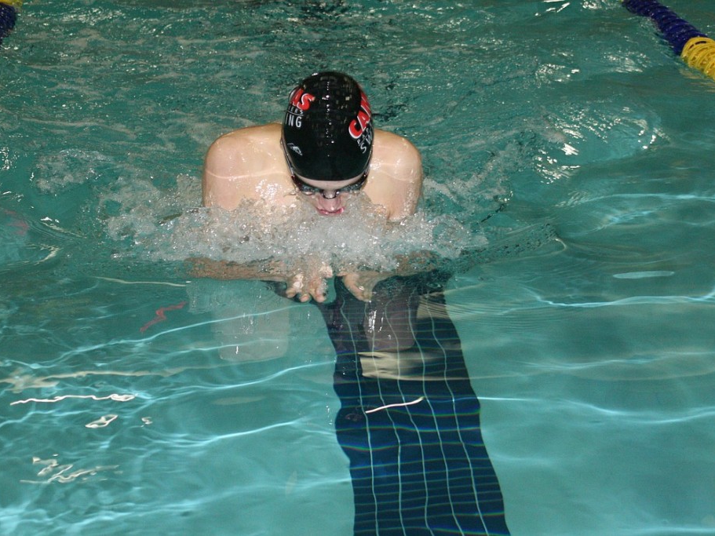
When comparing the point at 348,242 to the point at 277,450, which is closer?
the point at 277,450

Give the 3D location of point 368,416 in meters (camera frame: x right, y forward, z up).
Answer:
(0.04, 2.74, -0.50)

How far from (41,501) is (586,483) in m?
1.68

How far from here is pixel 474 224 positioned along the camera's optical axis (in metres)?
3.83

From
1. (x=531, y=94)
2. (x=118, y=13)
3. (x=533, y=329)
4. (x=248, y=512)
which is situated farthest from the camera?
(x=118, y=13)

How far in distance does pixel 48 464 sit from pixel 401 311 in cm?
137

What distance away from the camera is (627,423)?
275 centimetres

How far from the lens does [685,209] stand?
399 centimetres

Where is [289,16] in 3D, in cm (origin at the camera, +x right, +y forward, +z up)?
(-53, 633, 196)

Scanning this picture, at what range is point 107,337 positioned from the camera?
3.08 meters

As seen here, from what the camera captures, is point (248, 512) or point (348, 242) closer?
point (248, 512)

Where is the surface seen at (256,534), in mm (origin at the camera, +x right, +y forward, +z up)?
(-300, 2412, -790)

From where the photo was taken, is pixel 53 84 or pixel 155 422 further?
pixel 53 84

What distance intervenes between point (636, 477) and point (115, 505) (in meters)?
1.62

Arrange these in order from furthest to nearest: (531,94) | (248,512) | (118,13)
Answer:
(118,13) → (531,94) → (248,512)

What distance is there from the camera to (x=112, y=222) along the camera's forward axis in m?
3.83

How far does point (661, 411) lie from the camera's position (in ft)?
9.15

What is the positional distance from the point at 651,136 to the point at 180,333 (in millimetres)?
3084

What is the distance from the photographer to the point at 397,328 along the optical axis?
10.1 ft

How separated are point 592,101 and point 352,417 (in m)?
3.22

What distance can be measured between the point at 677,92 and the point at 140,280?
12.4ft

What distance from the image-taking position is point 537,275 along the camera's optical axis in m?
3.47

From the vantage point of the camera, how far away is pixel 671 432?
2.71 m
